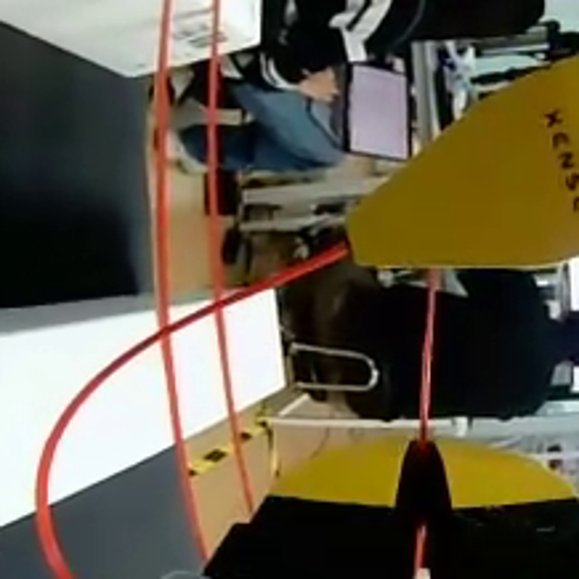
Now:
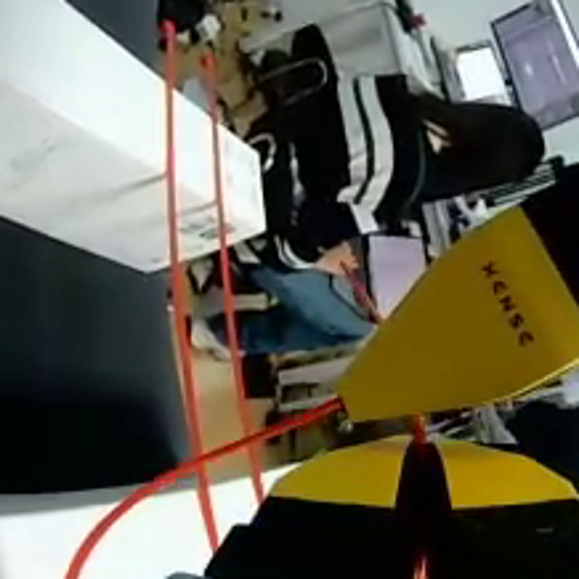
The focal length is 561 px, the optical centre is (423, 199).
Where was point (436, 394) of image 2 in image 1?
[460, 248]
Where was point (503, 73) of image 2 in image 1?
out of view
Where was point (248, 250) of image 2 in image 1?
[231, 65]
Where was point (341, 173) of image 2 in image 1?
out of view
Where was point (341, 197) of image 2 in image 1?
[334, 22]
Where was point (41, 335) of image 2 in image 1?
[13, 140]
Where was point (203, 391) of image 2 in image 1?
[171, 207]
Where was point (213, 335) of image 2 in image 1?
[183, 147]
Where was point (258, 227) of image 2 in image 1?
[252, 39]
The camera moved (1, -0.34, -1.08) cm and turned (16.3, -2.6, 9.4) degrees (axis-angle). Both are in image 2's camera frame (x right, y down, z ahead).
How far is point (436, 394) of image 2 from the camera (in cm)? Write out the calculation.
Same point in image 1: (460, 248)
Lens distortion: too large to triangulate
Depth by eye ~ 8.9 cm
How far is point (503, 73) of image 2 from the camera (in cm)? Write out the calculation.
Same point in image 1: out of view, so can't triangulate
Depth by eye ~ 249.9 cm
